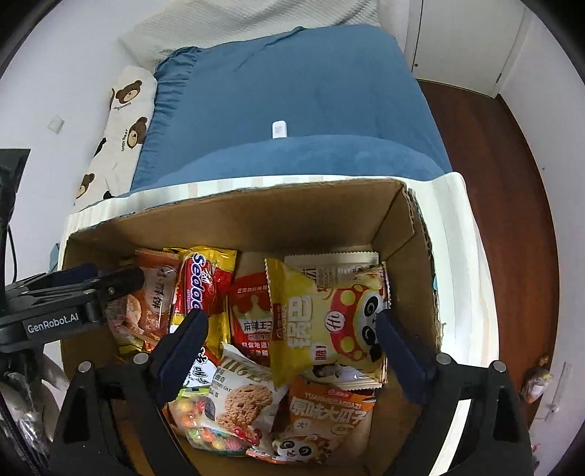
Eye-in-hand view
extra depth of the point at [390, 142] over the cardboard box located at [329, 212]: 4.4 in
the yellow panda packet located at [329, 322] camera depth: 5.8 in
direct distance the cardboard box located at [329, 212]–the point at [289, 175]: 4.5 in
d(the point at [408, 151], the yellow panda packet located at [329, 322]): 9.4 in
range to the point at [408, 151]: 9.7 in
